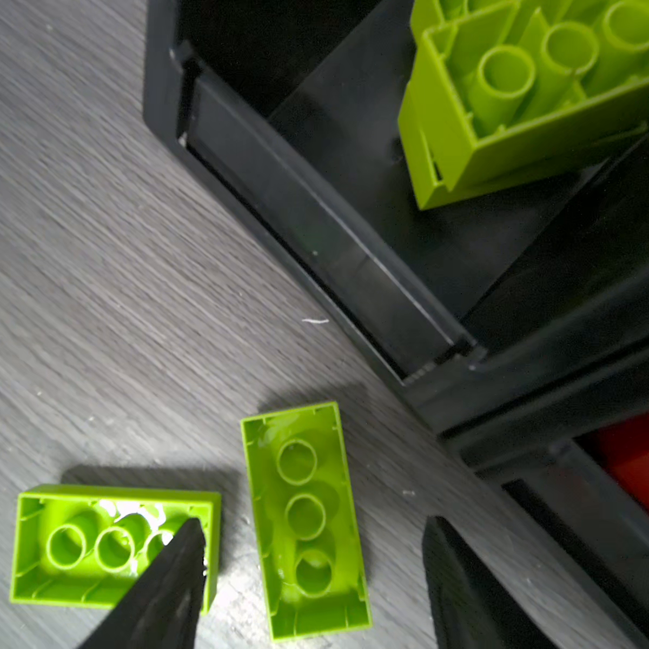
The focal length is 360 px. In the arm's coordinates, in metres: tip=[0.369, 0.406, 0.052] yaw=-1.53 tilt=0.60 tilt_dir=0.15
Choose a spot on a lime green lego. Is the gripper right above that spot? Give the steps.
Lime green lego: pixel (309, 544)
Spot straight below the gripper: (318, 506)
Gap right in the image ~ -0.003 m
Gap up in the image ~ -0.012 m
Image right, in the arm's axes = (cos(yaw), sin(yaw)) = (cos(-1.53), sin(-1.53)) = (0.041, -0.999)
Image up, in the arm's axes = (-sin(yaw), cos(yaw)) = (0.999, 0.041)
Move = gap right * image right + gap up * image up = -0.003 * (0.041, -0.999) + (-0.012) * (0.999, 0.041) = (-0.012, 0.003) m
Goal = tip + move = (0.369, 0.406) + (-0.012, 0.003) = (0.357, 0.409) m
Length of the move = sqrt((-0.012)**2 + 0.003**2) = 0.012 m
Lined up (within 0.02 m)? 0.012 < 0.02, so yes
